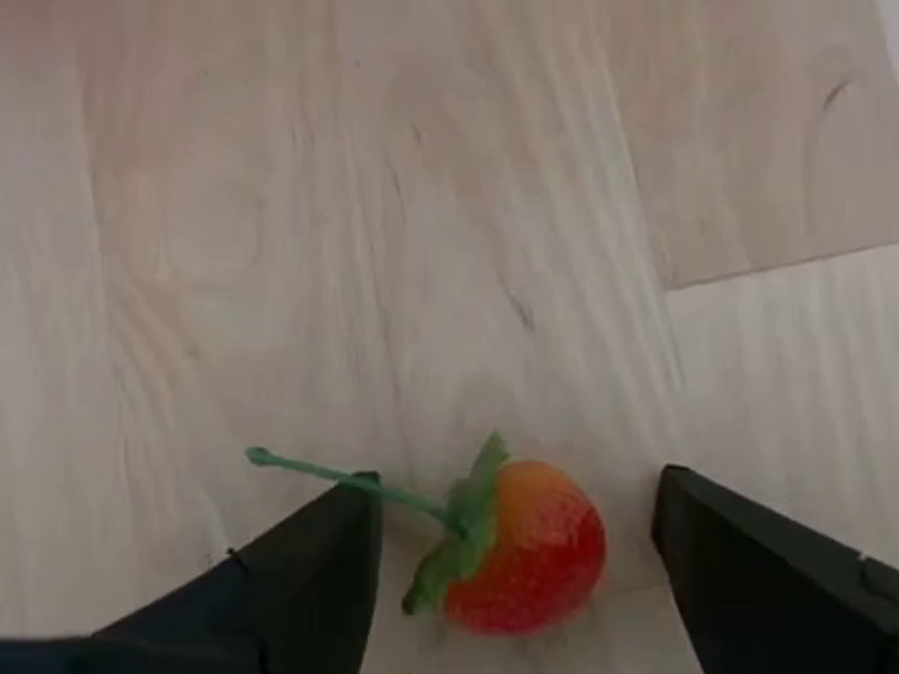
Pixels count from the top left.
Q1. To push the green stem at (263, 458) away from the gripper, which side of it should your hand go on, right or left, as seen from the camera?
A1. right

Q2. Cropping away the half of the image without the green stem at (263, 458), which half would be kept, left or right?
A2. left

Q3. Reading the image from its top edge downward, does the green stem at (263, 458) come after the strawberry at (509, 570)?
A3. no

